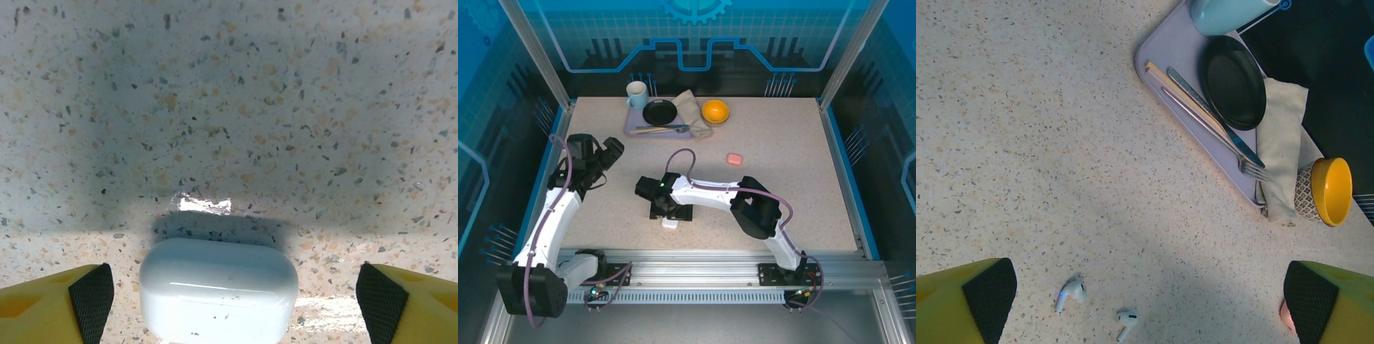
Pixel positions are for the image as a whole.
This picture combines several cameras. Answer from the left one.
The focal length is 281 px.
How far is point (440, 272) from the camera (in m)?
0.11
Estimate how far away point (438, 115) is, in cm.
9.3
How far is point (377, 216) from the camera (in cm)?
10.7
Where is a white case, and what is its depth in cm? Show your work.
Pixel: (218, 287)
Edge pixels: (139, 290), (298, 290)
Size in pixels = 298 − 139 = 159 px
Physical size ≈ 5.7 cm
Depth = focal length × physical size / size in pixels = 281 × 5.7 / 159 = 10.1 cm
